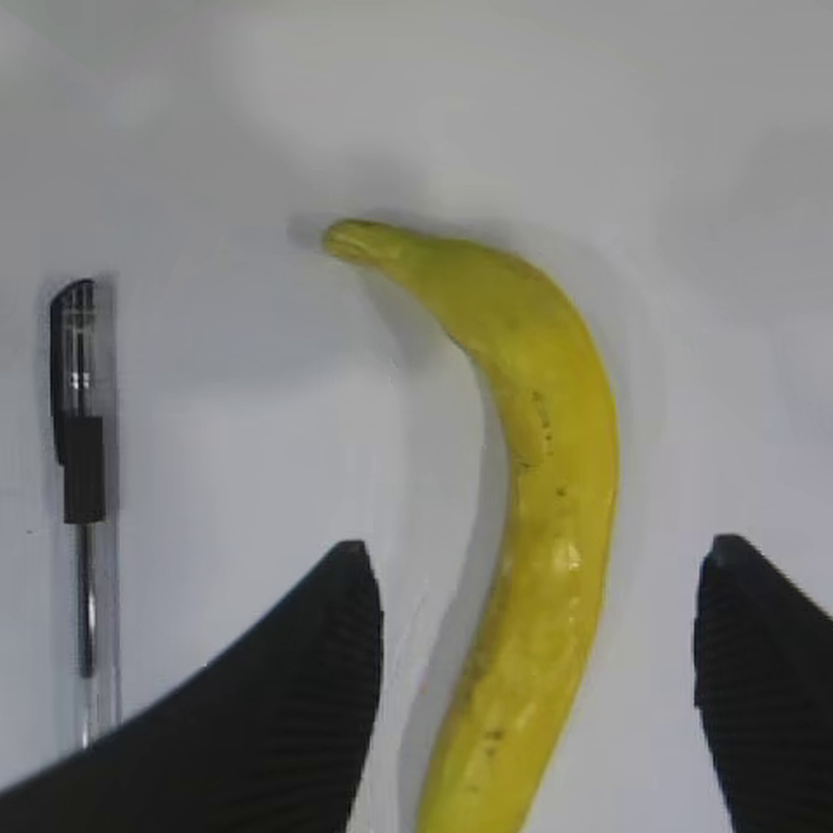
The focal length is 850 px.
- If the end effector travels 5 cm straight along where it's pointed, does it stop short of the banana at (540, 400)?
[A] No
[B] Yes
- [B]
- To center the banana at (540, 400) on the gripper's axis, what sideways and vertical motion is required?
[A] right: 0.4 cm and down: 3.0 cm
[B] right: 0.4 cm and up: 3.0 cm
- [A]
